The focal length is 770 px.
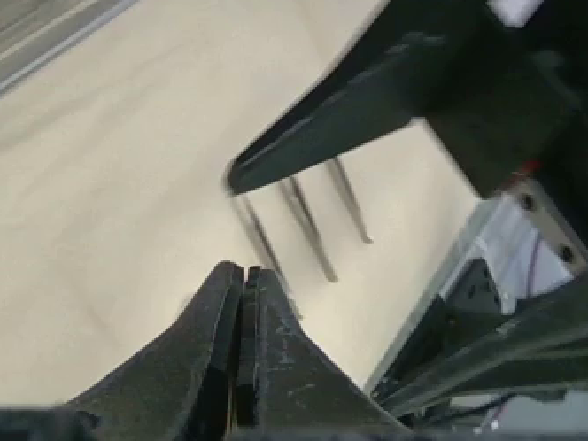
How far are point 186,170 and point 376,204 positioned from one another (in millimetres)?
215

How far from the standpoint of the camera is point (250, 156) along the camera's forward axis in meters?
0.212

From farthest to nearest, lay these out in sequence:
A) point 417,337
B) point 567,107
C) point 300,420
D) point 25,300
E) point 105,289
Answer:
point 417,337
point 105,289
point 25,300
point 567,107
point 300,420

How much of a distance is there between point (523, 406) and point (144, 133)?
21.92 inches

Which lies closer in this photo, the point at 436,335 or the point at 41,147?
the point at 41,147

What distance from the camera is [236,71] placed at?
1.806 ft

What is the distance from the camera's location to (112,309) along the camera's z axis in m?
0.463

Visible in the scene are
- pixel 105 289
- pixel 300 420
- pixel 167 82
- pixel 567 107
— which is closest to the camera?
pixel 300 420

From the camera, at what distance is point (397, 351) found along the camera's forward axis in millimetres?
684

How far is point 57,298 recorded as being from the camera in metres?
0.436

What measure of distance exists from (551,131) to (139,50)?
12.93 inches

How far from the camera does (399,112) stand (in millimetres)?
242

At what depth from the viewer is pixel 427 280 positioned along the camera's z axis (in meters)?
0.726

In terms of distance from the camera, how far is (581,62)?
0.714 feet

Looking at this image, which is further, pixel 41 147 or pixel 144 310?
pixel 144 310

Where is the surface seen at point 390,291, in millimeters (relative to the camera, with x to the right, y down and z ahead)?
(85, 62, 679)

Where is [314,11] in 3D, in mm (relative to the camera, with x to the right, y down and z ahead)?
(16, -171, 618)

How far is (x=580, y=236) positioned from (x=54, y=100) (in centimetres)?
31.6

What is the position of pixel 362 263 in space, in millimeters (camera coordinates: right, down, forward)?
(57, 35, 651)

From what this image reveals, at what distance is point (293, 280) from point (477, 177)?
346 mm

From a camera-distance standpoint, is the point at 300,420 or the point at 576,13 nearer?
the point at 300,420

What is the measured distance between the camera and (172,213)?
0.500 meters

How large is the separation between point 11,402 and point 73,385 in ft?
0.127
